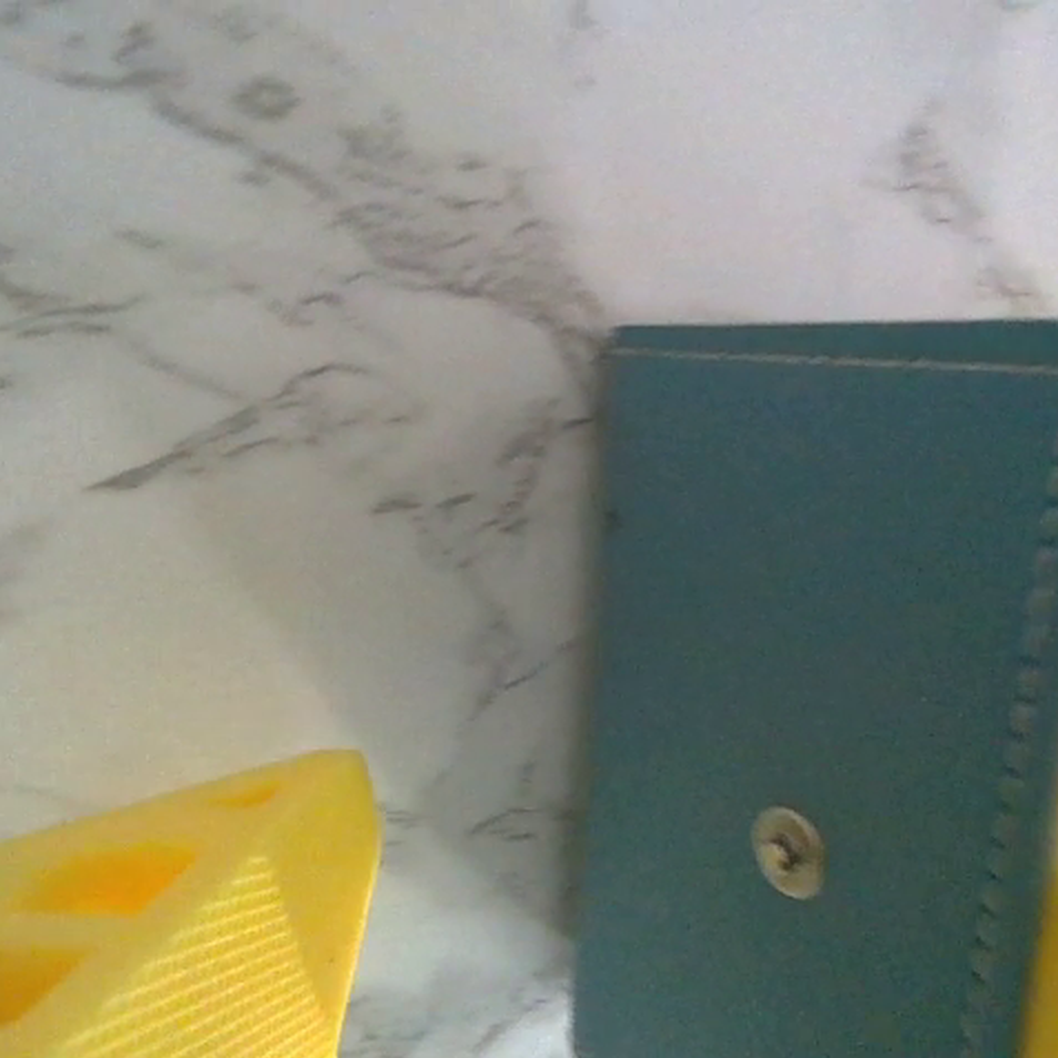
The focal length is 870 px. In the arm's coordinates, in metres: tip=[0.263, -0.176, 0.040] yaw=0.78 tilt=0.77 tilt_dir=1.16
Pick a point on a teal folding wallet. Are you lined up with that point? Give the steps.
Teal folding wallet: pixel (846, 571)
Where the gripper would land if it went straight down: (501, 699)
Gap right in the picture ≈ 0.010 m
Gap up in the picture ≈ 0.028 m
Picture right, in the arm's axes = (cos(yaw), sin(yaw)) = (cos(0.78), sin(0.78)) = (0.711, 0.703)
Picture up, in the arm's axes = (-sin(yaw), cos(yaw)) = (-0.703, 0.711)
Move = gap right × picture right + gap up × picture up = 0.010 × (0.711, 0.703) + 0.028 × (-0.703, 0.711) = (-0.013, 0.027) m
New position = tip + move = (0.263, -0.176) + (-0.013, 0.027) = (0.250, -0.149) m
Length of the move = √((-0.013)² + 0.027²) = 0.030 m
Lined up (within 0.02 m)? 0.030 ≥ 0.02, so no
